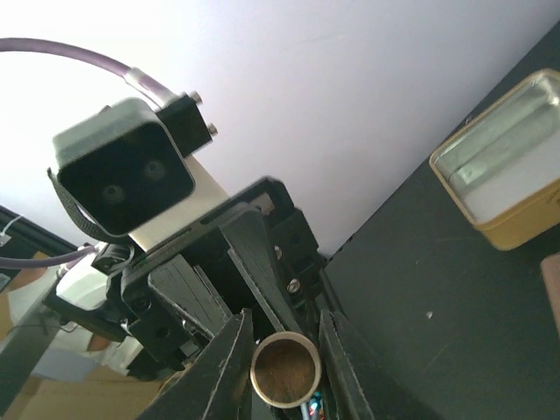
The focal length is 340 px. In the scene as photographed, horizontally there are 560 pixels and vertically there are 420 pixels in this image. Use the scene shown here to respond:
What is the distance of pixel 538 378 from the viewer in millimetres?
312

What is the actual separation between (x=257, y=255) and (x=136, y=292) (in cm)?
5.8

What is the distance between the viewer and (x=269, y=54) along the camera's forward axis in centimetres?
59.4

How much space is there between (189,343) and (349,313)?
430mm

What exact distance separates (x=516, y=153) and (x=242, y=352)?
550mm

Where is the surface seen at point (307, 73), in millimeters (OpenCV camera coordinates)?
(56, -247, 616)

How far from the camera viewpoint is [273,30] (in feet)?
1.903

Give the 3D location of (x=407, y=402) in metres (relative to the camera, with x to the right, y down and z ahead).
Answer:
(0.020, 0.029, 0.052)

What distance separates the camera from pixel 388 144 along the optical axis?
0.692 metres

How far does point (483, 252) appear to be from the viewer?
1.411 ft

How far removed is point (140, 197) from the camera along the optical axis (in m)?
0.139

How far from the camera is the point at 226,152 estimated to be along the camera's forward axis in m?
0.654

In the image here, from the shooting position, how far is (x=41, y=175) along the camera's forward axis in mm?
610

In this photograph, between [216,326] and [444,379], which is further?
[444,379]

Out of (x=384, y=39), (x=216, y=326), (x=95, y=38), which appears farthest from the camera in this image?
(x=384, y=39)

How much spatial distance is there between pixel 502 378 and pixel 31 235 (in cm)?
77.2

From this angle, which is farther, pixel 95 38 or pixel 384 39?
pixel 384 39
